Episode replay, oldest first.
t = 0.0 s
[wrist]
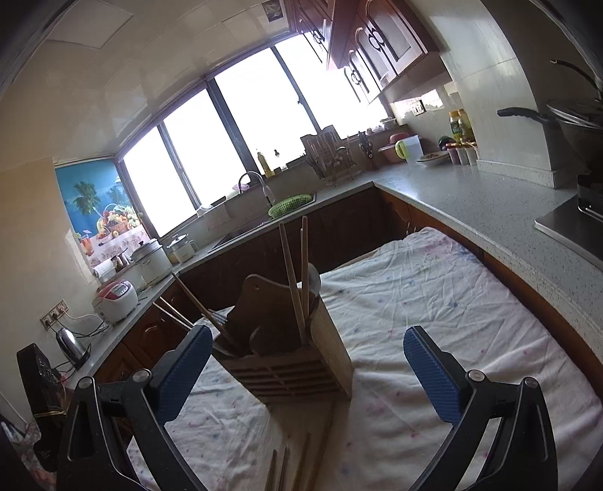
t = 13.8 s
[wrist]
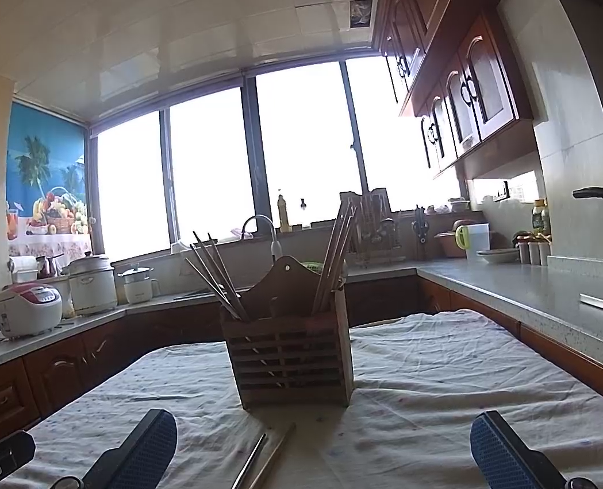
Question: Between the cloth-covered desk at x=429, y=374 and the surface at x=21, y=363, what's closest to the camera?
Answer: the cloth-covered desk at x=429, y=374

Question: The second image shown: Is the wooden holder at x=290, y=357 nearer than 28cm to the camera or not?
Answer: no

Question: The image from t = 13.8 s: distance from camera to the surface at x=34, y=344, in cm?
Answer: about 92.2cm

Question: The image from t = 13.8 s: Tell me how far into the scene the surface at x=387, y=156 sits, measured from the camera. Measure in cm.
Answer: about 202.5cm

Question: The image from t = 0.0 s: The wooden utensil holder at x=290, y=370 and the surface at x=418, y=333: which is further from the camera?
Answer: the wooden utensil holder at x=290, y=370

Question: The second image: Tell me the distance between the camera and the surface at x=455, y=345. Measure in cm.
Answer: about 49.4cm

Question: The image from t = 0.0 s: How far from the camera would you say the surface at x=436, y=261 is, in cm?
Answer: about 40.5cm

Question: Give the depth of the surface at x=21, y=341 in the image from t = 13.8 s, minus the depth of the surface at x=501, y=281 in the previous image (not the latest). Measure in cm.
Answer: 66.9cm

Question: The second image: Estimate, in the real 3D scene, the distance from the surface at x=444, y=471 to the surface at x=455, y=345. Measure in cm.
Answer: about 31.6cm

